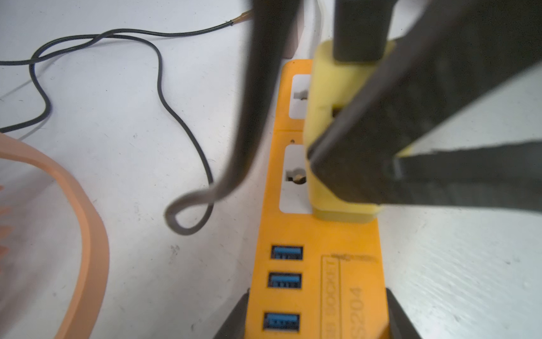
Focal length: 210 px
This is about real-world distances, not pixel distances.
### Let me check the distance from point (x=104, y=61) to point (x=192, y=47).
8 centimetres

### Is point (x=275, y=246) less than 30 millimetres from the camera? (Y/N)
N

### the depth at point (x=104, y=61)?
21 centimetres

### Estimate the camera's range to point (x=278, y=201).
9 centimetres

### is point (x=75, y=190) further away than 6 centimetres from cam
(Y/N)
Y

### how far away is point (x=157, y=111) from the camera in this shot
17 centimetres

